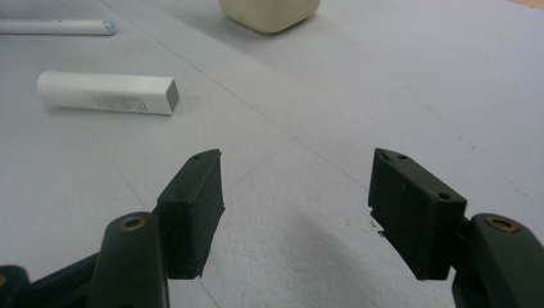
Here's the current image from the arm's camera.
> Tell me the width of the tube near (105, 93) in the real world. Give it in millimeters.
24 millimeters
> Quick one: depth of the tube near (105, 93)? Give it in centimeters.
18.0 centimeters
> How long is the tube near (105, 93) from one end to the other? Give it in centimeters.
9.1 centimeters
